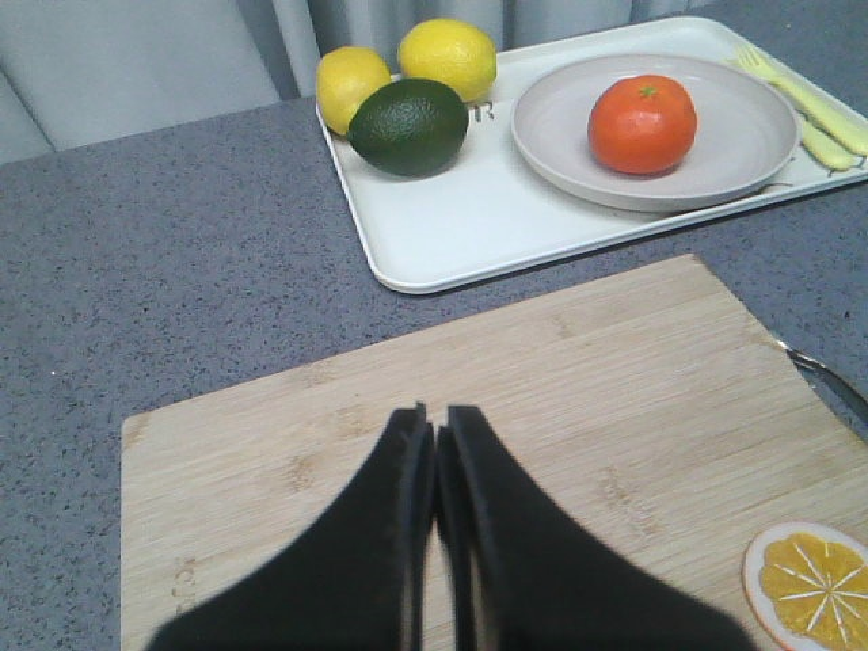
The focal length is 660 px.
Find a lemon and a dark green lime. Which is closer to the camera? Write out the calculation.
Lemon: at (448, 50), depth ≈ 51.9 cm
Dark green lime: at (408, 129), depth ≈ 45.5 cm
Depths: 45.5 < 51.9
Answer: dark green lime
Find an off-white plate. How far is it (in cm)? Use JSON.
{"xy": [749, 134], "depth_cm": 50.1}
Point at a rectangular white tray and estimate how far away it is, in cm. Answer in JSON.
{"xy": [486, 217], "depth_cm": 45.5}
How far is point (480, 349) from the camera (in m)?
0.356
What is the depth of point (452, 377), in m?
0.344
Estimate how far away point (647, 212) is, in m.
0.447
